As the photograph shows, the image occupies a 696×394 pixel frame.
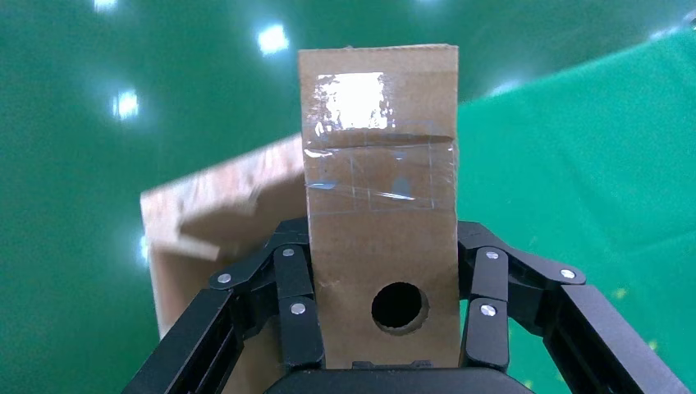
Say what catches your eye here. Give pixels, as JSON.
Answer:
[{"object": "carton", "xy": [206, 221]}, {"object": "taped box", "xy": [382, 189]}]

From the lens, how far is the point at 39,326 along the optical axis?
62.2cm

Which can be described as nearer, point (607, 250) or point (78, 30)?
point (607, 250)

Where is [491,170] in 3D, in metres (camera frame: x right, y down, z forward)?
(0.229, -0.050, 0.575)

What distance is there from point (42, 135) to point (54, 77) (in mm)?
123

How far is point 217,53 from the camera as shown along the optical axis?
678mm

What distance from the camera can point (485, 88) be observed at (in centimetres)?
59.6

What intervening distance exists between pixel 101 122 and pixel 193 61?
0.217 metres

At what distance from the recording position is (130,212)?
2.126 feet

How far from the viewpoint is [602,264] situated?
1.711 feet

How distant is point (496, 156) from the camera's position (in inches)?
22.55

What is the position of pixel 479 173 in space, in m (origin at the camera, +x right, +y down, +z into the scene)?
(0.212, -0.045, 0.577)

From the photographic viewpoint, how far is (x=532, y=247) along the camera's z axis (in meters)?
0.542

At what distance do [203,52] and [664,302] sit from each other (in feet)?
2.841

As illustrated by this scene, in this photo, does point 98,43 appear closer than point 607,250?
No

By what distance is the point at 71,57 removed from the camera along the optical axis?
2.377ft

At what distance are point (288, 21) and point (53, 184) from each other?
0.546 meters
